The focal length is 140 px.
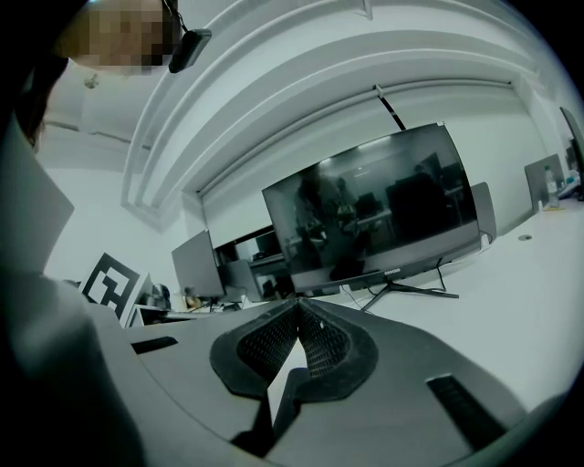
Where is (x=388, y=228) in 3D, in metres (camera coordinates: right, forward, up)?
(0.233, 0.320, 0.015)

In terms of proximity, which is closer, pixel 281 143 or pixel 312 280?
pixel 312 280

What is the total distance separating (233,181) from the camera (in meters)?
1.031

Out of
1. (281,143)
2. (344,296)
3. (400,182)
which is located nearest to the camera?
(400,182)

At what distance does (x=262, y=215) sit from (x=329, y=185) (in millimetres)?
684

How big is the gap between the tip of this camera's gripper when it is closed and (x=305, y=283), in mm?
336

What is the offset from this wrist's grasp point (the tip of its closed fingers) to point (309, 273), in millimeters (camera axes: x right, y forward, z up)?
(43, 308, -67)

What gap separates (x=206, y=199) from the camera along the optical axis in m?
1.184

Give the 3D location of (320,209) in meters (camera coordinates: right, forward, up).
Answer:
(0.063, 0.378, 0.070)

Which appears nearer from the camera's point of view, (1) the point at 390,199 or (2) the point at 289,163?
(1) the point at 390,199

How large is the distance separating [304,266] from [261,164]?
2.753 ft

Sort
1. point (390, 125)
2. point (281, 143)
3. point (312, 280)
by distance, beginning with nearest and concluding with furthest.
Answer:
point (312, 280)
point (390, 125)
point (281, 143)

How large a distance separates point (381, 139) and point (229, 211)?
111.9cm

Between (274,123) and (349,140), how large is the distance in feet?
1.622

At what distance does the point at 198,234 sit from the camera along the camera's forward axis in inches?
26.21

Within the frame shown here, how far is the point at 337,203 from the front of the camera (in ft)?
1.183

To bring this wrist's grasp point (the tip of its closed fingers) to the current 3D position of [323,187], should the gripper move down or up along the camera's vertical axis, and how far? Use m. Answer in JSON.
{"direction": "up", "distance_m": 0.183}

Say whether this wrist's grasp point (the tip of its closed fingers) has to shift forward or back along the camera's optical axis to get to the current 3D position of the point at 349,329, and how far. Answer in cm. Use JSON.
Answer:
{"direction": "back", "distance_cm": 5.0}

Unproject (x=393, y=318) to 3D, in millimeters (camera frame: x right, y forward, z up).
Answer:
(245, 278, -218)

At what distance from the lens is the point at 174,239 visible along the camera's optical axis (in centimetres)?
115.4

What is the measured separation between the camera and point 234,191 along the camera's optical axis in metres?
1.032

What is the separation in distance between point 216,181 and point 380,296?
139.0 centimetres

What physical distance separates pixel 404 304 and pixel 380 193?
1.039ft

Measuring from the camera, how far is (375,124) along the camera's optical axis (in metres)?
0.626

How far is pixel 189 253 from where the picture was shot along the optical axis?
2.380 feet

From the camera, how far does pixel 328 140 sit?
0.737 m

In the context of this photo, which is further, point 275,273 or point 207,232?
point 275,273
